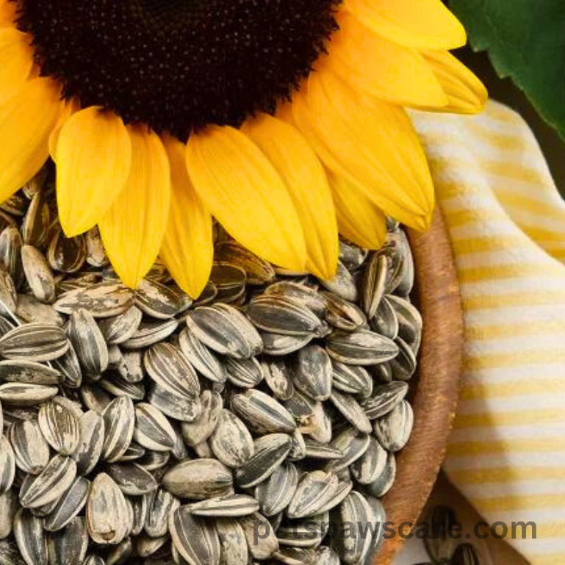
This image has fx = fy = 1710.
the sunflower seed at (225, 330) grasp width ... 0.01 m
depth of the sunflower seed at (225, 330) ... 0.32 m
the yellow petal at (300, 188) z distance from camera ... 0.32 m
